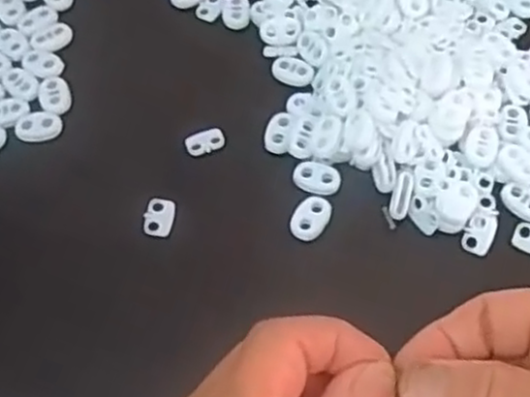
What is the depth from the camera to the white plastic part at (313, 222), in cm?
33.7
